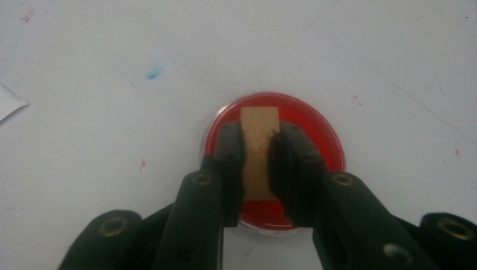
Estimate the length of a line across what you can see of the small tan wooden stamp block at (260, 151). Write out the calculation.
True span ≈ 3.8 cm
Edges: (260, 107), (260, 200)
Span in the image = 200 − 107 = 93 px
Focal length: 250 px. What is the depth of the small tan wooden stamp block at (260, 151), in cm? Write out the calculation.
Distance from the camera = focal length × true span / span in the image = 250 × 3.8 / 93 = 10.2 cm
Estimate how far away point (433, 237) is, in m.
0.06
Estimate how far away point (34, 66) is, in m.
0.15
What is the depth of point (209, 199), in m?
0.07
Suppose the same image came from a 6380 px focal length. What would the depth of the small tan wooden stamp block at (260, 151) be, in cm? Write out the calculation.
Distance from the camera = focal length × true span / span in the image = 6380 × 3.8 / 93 = 260.7 cm
